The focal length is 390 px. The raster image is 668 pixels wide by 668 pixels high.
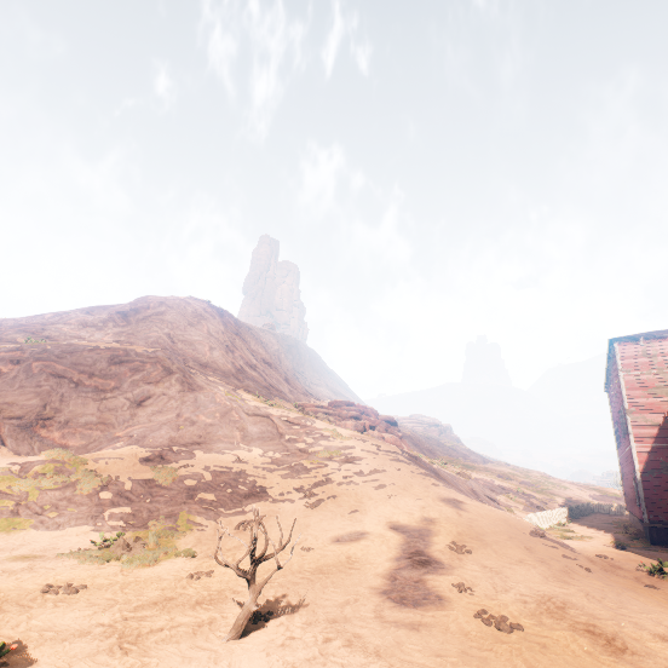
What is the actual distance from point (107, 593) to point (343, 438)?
15803 mm

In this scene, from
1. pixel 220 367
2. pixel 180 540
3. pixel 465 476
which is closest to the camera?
pixel 180 540

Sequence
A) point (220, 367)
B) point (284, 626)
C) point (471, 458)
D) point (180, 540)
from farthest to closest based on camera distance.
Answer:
point (471, 458) > point (220, 367) > point (180, 540) > point (284, 626)

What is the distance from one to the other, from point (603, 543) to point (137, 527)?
21.5m

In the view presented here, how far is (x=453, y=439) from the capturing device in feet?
238

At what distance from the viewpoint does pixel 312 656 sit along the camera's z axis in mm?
5547

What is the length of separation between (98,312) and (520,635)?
4428cm

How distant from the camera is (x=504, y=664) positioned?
18.7ft

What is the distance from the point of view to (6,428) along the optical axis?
60.9ft

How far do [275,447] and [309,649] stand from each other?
15.5m

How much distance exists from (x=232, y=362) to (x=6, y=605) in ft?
109

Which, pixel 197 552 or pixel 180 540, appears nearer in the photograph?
pixel 197 552

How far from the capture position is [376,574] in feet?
31.0

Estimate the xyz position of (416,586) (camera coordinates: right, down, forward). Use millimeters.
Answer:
(1923, 5955, 8821)

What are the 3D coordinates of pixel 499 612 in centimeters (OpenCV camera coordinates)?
(333, 569, 765)

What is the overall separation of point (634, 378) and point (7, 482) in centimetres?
3061

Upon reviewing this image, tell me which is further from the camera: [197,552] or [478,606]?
[197,552]

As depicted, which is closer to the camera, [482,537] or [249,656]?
[249,656]

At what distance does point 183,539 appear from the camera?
40.1 feet

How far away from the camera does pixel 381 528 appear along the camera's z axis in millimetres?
12684

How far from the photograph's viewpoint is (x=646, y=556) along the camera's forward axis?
16.5 m

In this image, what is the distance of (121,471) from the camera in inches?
639

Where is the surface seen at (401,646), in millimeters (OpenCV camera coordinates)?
(1084, 5133, 6084)
